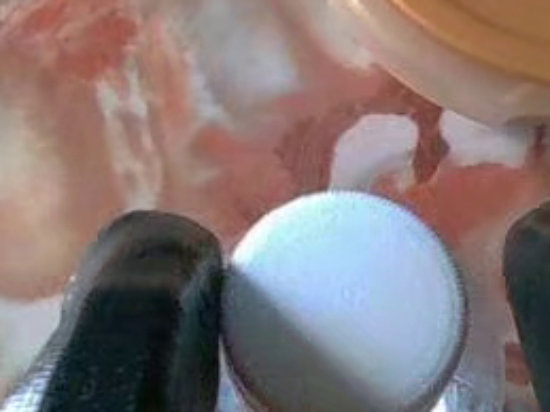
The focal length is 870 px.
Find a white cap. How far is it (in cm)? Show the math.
Position in the image: (340, 302)
Endpoints: (224, 320), (466, 320)
Apparent size = 466 − 224 = 242 px
Actual size ≈ 2.7 cm
Distance from the camera = focal length × actual size / apparent size = 870 × 2.7 / 242 = 9.7 cm
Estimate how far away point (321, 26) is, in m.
0.26
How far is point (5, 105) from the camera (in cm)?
25.0
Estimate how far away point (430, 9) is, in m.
0.19
